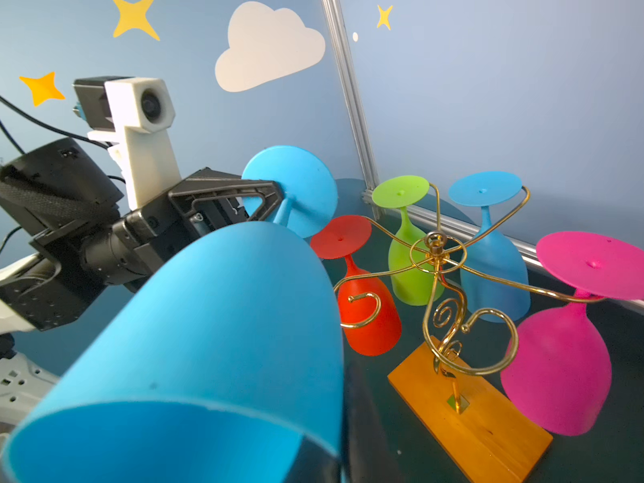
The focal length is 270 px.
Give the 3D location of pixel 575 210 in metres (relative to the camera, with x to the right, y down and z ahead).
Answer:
(0.461, -0.053, 0.464)

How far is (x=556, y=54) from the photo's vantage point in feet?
1.23

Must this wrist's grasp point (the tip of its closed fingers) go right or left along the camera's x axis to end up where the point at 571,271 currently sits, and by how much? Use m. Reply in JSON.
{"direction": "right", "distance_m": 0.187}

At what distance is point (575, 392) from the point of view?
0.24 m

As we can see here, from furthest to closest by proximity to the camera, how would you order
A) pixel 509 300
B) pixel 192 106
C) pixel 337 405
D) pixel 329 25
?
pixel 329 25
pixel 192 106
pixel 509 300
pixel 337 405

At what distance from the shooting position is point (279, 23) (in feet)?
2.17

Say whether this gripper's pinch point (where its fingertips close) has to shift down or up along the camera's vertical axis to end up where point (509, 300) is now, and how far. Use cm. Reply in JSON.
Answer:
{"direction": "down", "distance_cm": 2.6}

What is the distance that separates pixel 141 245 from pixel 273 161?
0.11 m

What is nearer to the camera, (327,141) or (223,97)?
(223,97)

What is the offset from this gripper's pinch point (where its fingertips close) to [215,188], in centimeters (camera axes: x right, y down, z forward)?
(-8.1, -8.1, 10.1)

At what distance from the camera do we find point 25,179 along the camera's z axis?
0.690ft

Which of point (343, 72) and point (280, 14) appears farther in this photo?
point (343, 72)

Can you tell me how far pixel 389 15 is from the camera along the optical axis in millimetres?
567

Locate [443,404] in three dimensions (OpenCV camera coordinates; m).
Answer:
(0.200, 0.249, 0.452)

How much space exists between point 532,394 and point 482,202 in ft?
0.60

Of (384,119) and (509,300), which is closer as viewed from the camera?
(509,300)

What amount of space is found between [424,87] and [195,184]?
0.58 m

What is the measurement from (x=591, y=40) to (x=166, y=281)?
0.56 meters

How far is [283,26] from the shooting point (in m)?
0.67

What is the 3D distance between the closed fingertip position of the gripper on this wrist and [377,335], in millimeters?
279

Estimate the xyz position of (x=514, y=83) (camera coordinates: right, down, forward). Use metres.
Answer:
(0.336, -0.258, 0.438)

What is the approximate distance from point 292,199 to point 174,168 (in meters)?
0.10

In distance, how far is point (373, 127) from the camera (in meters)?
0.81

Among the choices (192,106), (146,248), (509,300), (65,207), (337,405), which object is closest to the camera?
(337,405)

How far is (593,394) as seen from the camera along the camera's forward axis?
0.775 feet

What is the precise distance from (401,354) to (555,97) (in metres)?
0.51

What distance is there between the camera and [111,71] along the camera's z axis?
0.55m
